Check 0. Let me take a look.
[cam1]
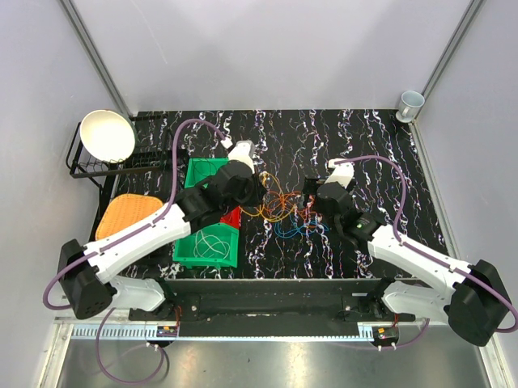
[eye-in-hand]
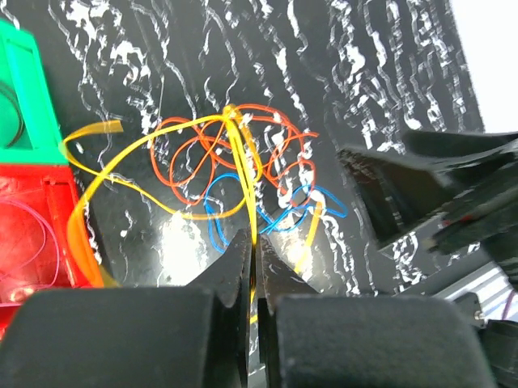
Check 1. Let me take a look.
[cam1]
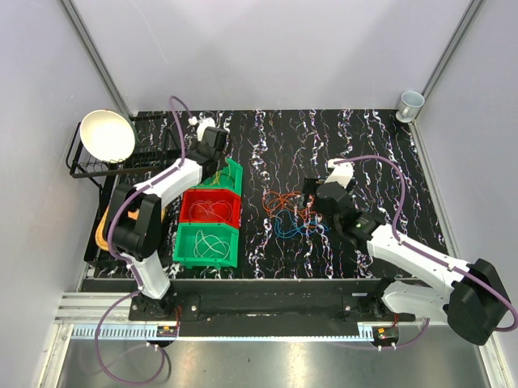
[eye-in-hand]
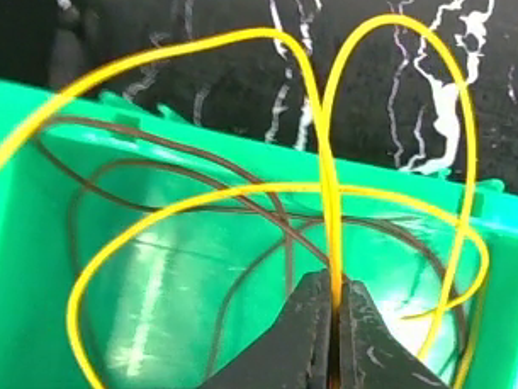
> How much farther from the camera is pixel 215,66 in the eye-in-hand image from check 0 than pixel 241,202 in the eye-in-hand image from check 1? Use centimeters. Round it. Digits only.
14
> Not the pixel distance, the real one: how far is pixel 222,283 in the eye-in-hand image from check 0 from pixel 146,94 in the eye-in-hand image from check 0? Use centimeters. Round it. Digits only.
31
